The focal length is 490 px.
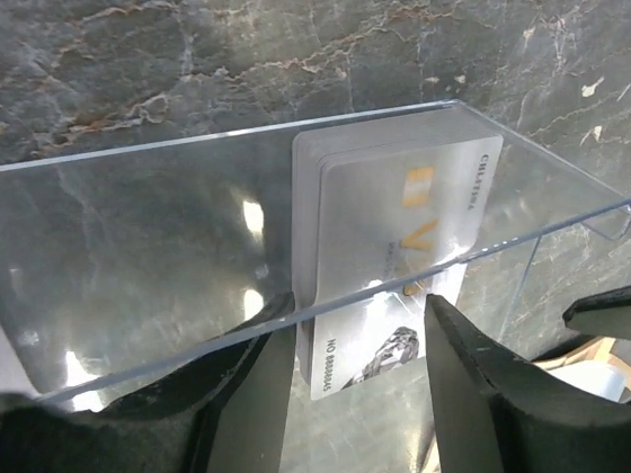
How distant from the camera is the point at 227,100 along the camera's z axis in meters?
0.116

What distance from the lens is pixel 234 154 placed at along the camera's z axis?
0.411 feet

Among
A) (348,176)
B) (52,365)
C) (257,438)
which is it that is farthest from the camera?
(52,365)

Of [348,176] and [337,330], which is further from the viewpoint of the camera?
[337,330]

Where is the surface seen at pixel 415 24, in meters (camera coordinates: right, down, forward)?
(0.026, -0.055, 0.125)

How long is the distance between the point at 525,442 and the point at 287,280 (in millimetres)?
111

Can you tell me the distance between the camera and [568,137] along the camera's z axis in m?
0.181

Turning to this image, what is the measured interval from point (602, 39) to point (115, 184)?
15.9 centimetres

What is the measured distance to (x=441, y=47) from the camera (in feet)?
0.435

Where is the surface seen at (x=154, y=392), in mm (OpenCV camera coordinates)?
(-25, 25, 79)

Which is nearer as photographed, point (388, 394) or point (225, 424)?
point (225, 424)

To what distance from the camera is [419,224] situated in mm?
137

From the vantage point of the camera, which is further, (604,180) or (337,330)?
(604,180)

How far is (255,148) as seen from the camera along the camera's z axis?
4.99 inches

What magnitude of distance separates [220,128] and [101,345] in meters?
0.070

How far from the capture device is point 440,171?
128mm

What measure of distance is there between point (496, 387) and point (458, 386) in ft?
0.053

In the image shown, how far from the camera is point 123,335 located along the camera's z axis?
143 mm

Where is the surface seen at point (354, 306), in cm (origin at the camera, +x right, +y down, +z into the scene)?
(1.2, 2.2, 14.8)

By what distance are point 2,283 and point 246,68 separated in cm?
7.4

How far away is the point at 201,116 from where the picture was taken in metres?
0.116

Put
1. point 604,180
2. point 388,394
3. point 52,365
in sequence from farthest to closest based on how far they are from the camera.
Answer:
point 388,394 > point 604,180 > point 52,365

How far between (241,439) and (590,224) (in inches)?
8.15
